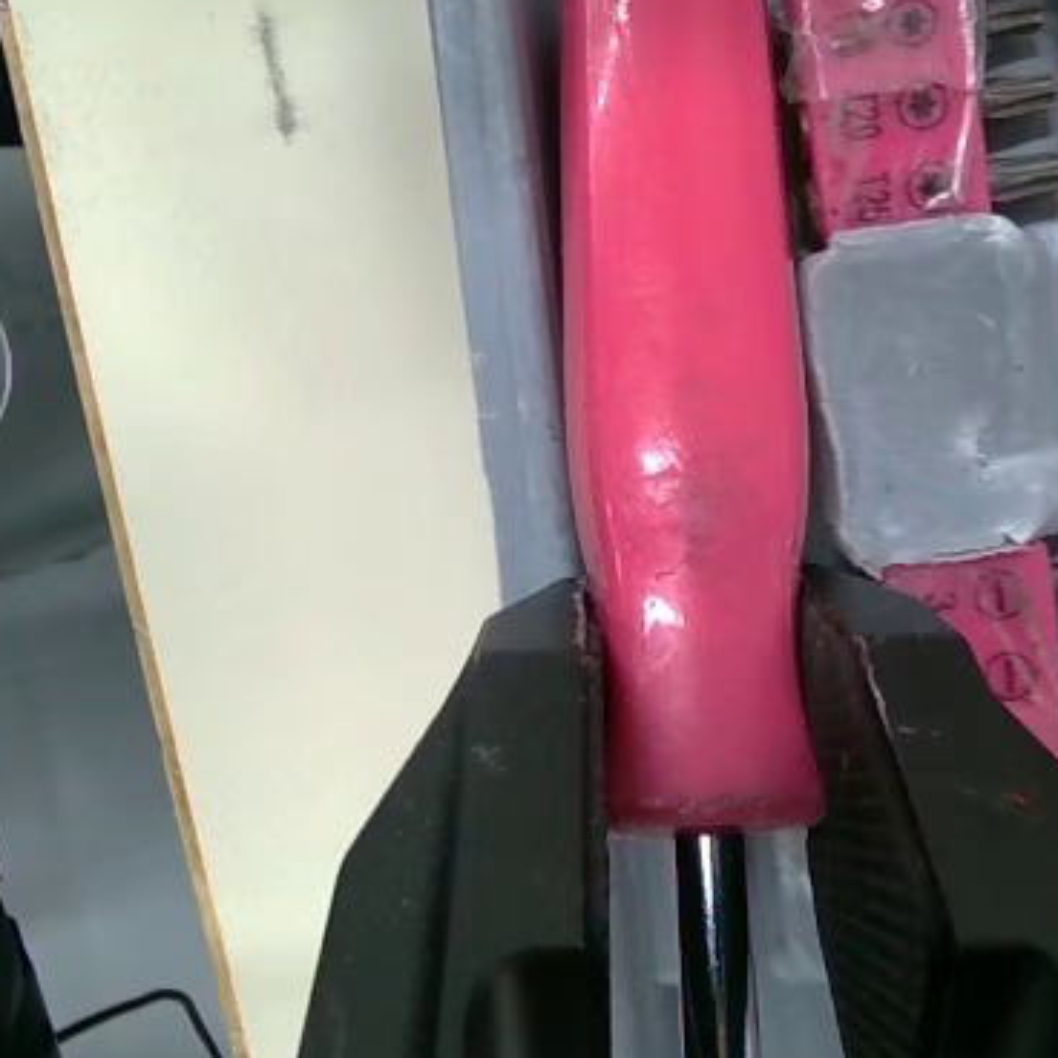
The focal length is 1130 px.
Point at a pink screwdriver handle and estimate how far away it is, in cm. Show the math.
Pixel: (677, 429)
Endpoints: (565, 377), (801, 364)
Size in pixels = sqrt((801 - 565)**2 + (377 - 364)**2) = 236 px
Physical size ~ 2.0 cm
Distance from the camera = focal length * physical size / size in pixels = 1130 * 2.0 / 236 = 9.6 cm
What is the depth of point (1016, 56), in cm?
10.7
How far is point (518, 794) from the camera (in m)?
0.067
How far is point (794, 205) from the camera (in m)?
0.108
